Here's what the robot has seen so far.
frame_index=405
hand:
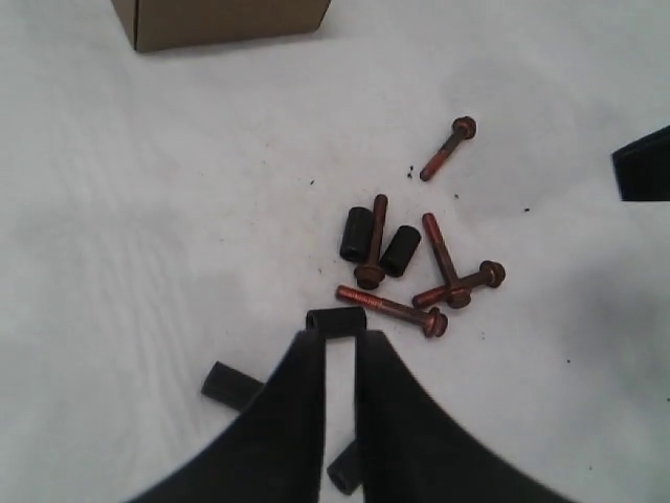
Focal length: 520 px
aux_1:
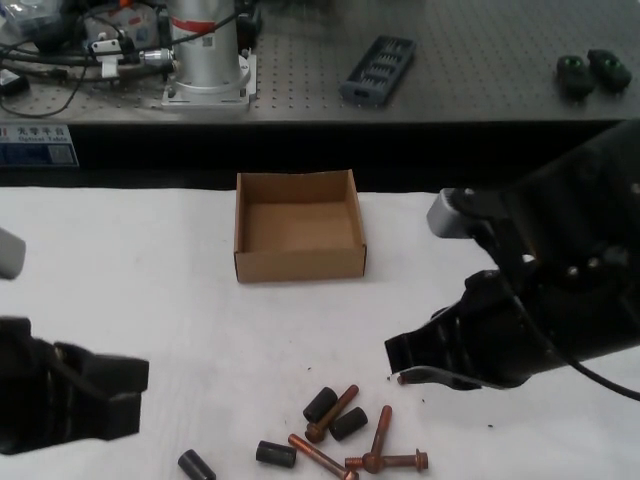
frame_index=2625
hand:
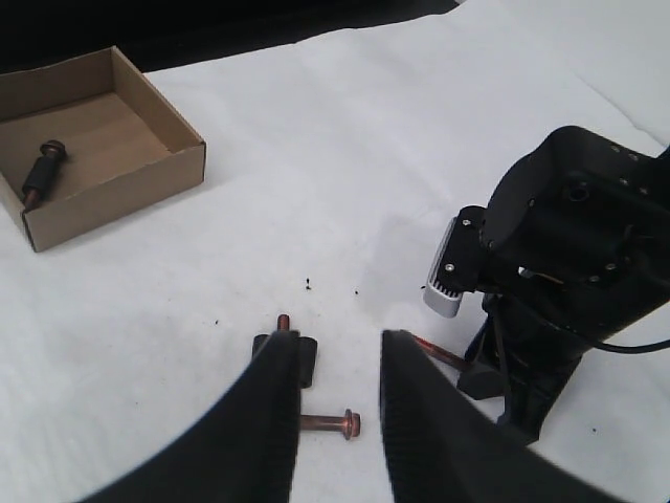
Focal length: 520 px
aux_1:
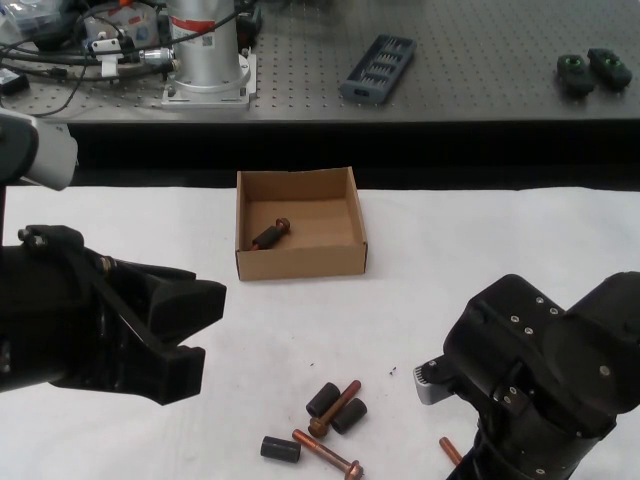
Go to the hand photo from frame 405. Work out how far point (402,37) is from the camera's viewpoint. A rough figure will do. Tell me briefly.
Maybe 46 cm.
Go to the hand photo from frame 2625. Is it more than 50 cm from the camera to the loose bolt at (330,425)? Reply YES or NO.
NO
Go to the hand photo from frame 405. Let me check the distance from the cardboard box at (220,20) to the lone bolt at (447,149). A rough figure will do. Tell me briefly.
About 19 cm.
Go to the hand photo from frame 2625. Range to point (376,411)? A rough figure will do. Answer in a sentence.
The depth is 38 cm.
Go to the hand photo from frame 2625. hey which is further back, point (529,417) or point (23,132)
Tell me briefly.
Point (23,132), by depth.
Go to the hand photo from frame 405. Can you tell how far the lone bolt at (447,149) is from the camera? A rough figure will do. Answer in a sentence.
I'd say 40 cm.
